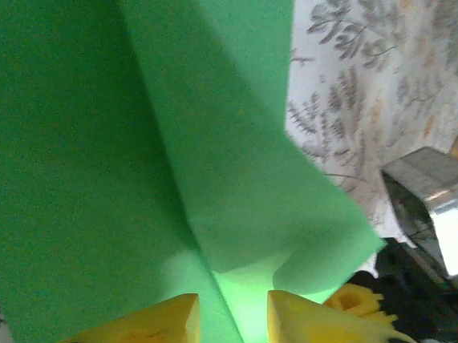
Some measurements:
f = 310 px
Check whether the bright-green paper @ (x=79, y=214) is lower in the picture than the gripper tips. No.
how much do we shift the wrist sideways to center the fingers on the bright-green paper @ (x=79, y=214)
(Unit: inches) 1.5 in to the left.
